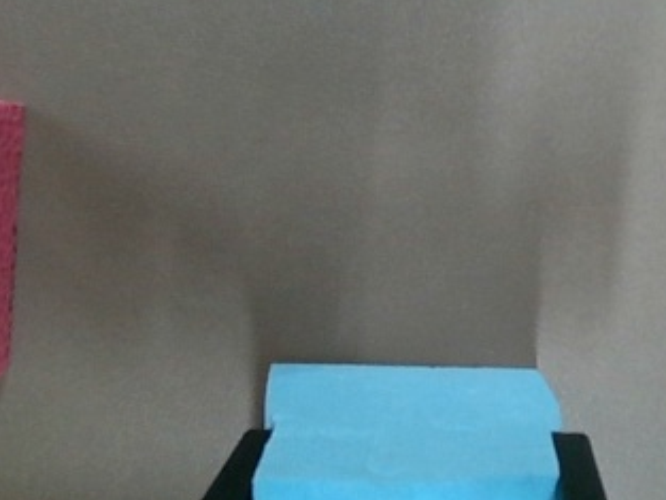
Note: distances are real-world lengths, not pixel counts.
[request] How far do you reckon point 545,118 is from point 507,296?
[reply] around 4.2 centimeters
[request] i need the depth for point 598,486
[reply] around 13.5 centimeters
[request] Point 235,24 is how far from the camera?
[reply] around 18.2 centimeters
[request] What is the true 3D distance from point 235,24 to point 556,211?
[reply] around 8.2 centimeters
